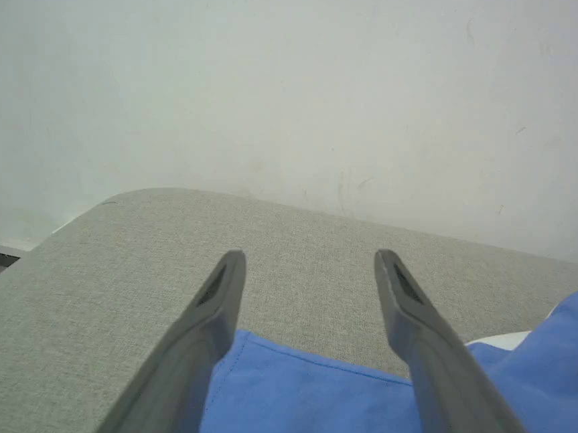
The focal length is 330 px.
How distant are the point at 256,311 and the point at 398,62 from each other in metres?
0.377

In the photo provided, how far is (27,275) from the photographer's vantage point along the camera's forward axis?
0.294 metres

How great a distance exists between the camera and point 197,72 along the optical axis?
50.1 cm

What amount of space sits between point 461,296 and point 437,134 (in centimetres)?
28.0

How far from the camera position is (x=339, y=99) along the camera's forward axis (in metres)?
0.479

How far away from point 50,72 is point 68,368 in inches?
20.61

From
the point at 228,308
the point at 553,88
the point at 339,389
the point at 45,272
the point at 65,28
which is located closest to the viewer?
the point at 228,308

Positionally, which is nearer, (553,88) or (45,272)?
(45,272)

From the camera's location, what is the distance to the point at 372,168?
52.4 centimetres

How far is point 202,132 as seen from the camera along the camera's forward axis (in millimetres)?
551

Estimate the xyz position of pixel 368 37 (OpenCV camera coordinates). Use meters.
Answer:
(0.104, -0.238, 0.429)

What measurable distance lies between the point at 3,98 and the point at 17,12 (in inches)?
6.10

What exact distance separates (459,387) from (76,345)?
0.245 metres

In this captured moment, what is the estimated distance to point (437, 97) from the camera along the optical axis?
0.449 m

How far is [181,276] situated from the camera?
287mm

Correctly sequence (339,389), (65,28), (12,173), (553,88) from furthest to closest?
(12,173)
(65,28)
(553,88)
(339,389)

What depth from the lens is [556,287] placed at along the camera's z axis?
0.319 meters

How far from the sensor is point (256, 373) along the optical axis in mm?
208

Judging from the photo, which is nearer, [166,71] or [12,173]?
[166,71]

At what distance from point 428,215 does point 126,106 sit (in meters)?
0.527

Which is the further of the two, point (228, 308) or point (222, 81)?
point (222, 81)

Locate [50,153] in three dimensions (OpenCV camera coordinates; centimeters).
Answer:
(-43.2, -11.4, 63.1)

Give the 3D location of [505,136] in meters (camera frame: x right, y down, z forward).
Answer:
(0.316, -0.117, 0.456)
